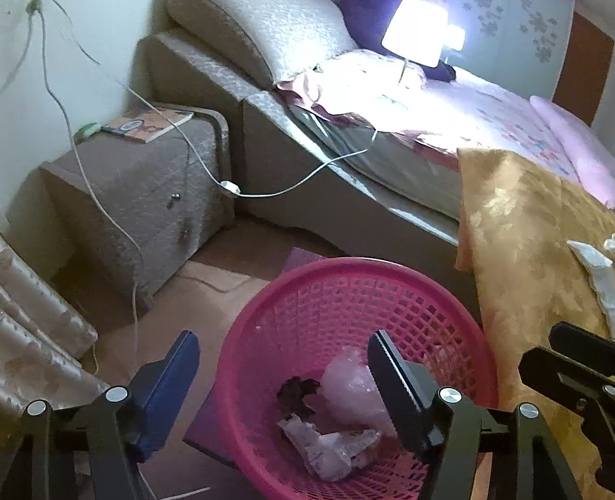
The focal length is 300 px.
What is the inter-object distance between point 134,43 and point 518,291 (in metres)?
1.106

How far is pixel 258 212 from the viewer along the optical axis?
1.011m

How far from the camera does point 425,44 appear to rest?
61.2 centimetres

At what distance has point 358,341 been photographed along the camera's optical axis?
0.304 m

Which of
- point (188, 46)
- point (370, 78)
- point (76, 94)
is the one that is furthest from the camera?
point (370, 78)

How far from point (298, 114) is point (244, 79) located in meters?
0.203

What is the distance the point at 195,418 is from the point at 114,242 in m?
0.462

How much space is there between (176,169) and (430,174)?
655mm

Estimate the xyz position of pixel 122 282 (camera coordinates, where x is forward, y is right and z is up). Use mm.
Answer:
(702, -506, -85)

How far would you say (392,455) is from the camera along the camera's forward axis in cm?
25.4

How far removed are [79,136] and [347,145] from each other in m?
0.795

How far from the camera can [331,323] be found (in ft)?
0.920

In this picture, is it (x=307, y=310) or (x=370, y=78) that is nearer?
(x=307, y=310)

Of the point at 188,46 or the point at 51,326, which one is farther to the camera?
the point at 188,46

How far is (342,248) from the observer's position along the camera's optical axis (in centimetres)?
94.1

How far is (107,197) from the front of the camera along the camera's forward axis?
0.524 m

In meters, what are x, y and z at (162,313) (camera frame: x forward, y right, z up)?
(0.780, -0.420, -0.183)

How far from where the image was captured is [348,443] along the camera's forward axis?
0.253 m

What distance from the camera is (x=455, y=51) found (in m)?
2.500

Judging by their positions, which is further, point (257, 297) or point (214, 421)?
point (214, 421)

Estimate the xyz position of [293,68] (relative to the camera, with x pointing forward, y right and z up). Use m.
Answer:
(0.819, -0.034, 0.576)

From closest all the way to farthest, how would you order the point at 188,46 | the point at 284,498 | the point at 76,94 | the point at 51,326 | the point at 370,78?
the point at 284,498 → the point at 51,326 → the point at 76,94 → the point at 188,46 → the point at 370,78

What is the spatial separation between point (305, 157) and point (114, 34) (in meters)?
0.730
